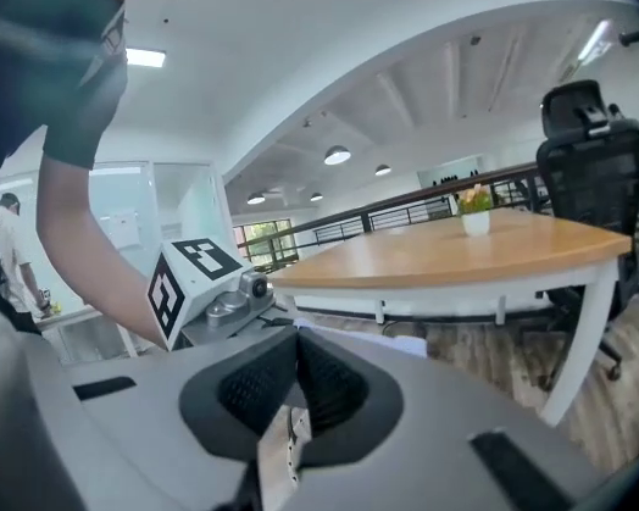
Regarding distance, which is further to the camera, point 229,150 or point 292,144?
point 292,144

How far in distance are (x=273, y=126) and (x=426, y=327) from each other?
2.439m

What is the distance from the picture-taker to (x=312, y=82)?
1339 mm

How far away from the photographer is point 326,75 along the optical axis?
1.246m

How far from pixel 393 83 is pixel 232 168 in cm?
372.8

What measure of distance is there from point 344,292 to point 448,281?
250 mm

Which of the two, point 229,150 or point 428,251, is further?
point 229,150

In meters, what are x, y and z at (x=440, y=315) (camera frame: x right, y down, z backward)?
(0.913, 0.456, -1.257)

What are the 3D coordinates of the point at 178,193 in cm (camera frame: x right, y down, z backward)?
(-204.9, -88.9, -213.6)

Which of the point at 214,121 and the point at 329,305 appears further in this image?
the point at 214,121

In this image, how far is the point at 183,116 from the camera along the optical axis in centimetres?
192.3

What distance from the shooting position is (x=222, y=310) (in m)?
0.135

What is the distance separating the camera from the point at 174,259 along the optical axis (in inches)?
4.67

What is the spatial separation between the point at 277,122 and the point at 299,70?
2.046ft

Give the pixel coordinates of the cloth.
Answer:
(378, 342)

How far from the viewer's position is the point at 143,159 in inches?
61.35

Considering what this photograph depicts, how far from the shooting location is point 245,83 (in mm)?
1754

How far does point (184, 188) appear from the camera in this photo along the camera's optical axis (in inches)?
86.47
